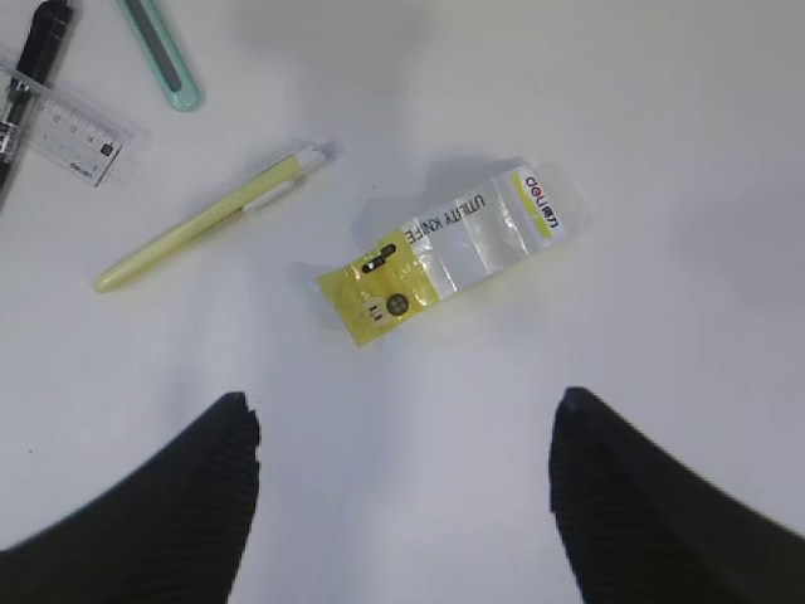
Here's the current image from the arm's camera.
Question: lateral offset of the yellow-green pen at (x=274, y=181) from the end effector's fingertips.
Answer: left: 5.7 centimeters

Question: Report the distance the yellow-green pen lies ahead of the fingertips along the gripper's heading.
Answer: around 19.3 centimeters

